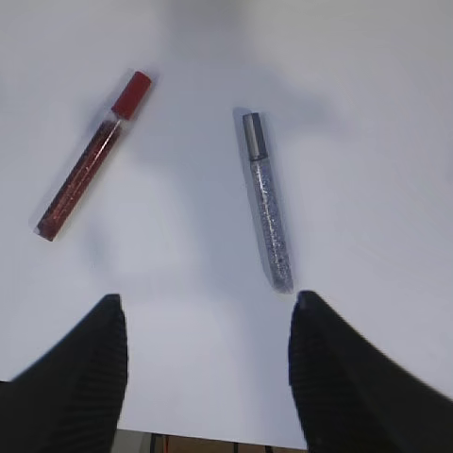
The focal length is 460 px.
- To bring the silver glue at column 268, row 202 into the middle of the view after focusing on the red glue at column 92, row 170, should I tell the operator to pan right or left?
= right
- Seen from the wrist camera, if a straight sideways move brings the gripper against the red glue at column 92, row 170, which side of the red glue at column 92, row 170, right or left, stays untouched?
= left
